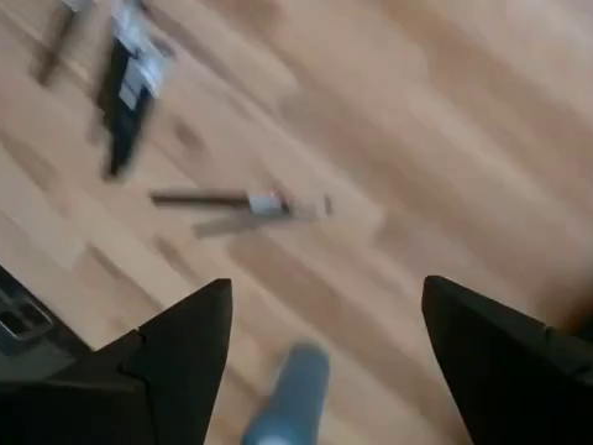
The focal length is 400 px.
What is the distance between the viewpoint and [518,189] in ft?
1.143

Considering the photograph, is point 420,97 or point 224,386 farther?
point 224,386

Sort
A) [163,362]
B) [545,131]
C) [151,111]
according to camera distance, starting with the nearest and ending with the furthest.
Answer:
[163,362], [545,131], [151,111]

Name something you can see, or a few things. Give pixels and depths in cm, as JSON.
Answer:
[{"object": "grey-green bottle", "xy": [292, 396], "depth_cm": 29.2}]

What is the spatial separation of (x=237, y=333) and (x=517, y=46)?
1.208 feet

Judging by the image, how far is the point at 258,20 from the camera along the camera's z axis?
1.238 ft

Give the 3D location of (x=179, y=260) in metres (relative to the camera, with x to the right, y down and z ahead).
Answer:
(-0.120, 0.039, 0.412)

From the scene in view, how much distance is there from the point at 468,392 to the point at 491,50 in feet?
1.124

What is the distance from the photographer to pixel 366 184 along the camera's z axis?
0.372 metres

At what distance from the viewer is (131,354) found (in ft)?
0.208

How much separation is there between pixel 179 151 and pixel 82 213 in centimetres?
13.1

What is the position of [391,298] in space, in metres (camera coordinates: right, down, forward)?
(0.089, 0.072, 0.376)

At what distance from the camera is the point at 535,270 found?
35.1 cm

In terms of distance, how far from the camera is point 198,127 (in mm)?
397

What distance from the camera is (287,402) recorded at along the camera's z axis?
0.923 feet

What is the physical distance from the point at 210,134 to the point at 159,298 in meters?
0.179

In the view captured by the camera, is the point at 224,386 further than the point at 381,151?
Yes

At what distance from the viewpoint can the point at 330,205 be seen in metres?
0.379
